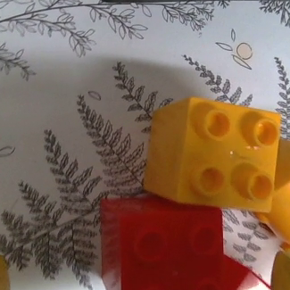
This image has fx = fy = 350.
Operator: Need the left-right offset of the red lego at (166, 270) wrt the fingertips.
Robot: 0.8 cm right.
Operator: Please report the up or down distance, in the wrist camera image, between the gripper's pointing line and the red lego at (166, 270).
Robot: 0.4 cm down.
